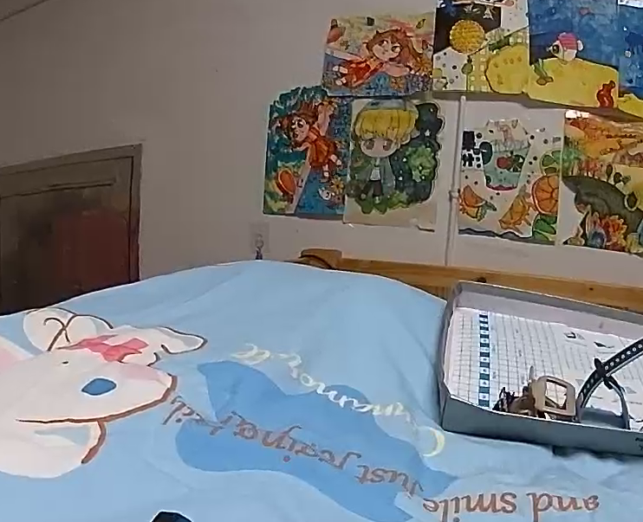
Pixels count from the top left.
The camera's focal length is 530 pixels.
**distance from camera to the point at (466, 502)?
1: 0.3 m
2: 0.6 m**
1

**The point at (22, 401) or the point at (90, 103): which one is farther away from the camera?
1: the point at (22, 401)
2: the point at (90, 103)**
2

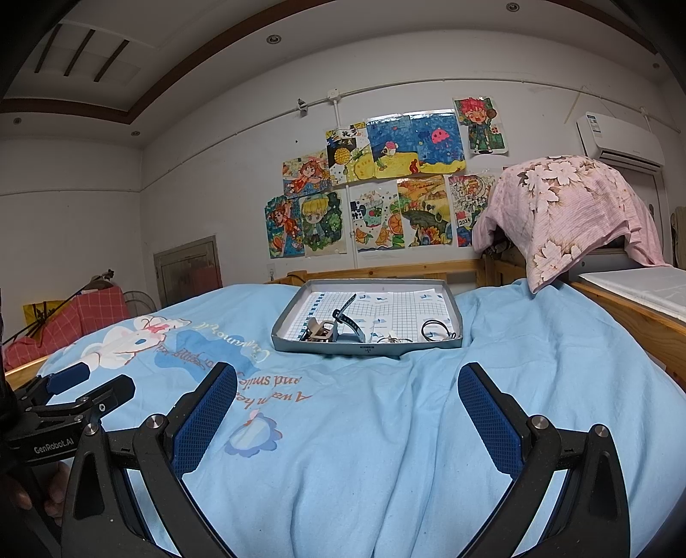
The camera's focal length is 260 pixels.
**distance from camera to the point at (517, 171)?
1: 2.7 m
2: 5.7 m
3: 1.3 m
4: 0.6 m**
4

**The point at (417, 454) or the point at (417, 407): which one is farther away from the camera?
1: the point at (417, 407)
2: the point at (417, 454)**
1

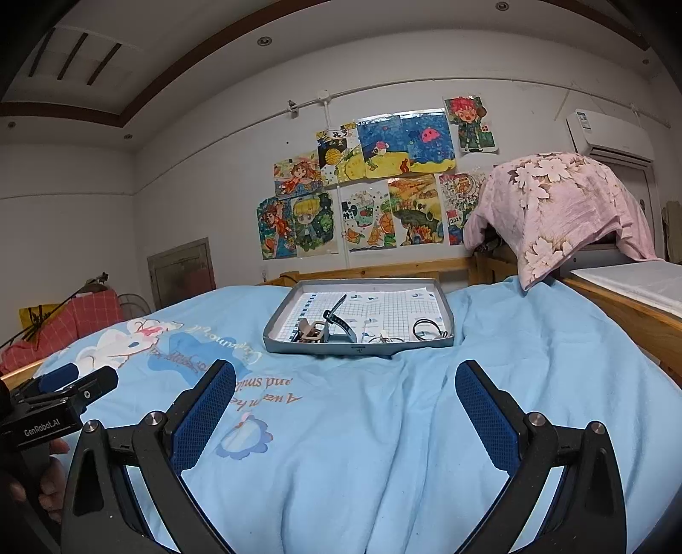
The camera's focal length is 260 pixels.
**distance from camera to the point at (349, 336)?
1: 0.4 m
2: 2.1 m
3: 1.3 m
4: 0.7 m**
1

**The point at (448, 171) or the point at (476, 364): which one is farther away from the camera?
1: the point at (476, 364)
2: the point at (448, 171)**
2

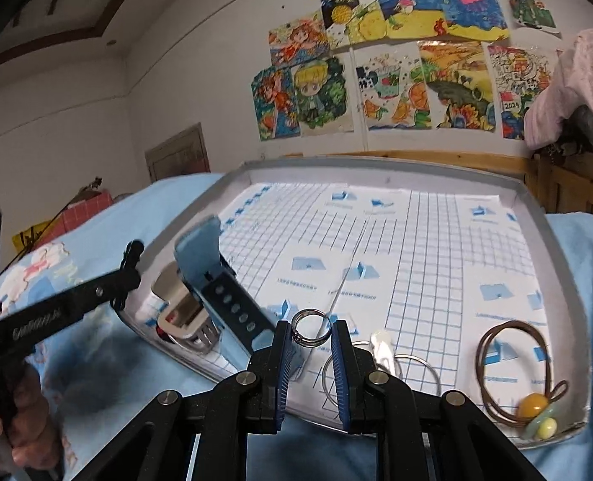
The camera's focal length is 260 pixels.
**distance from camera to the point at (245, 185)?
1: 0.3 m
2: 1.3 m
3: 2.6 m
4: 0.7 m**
1

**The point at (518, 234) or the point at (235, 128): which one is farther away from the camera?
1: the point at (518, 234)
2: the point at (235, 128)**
2

